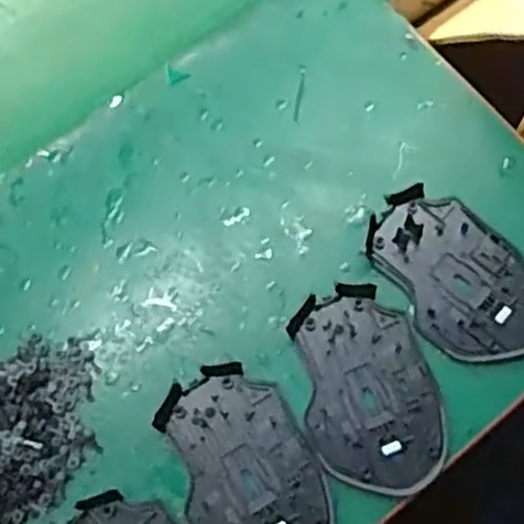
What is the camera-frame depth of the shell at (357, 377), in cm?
41.4
